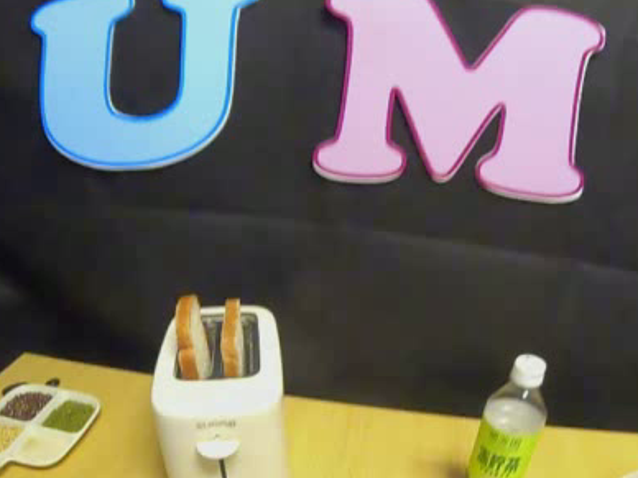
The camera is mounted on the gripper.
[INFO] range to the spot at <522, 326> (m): 0.714
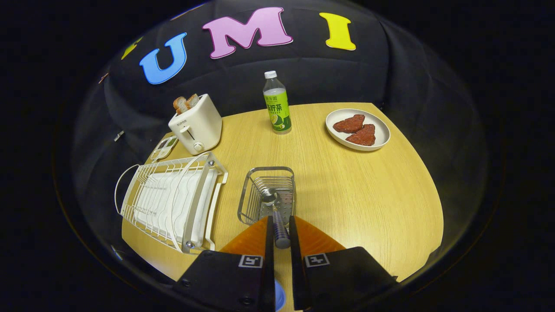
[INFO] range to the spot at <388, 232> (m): 0.166
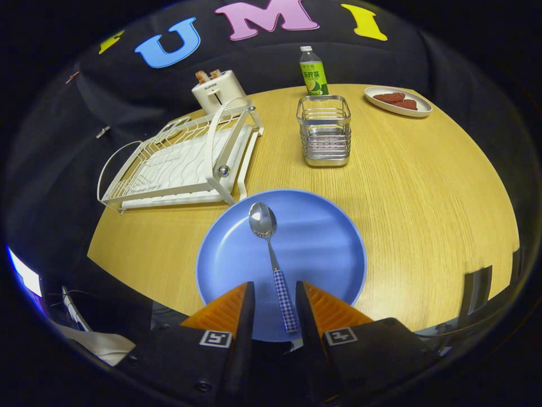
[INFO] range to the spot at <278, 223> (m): 0.221
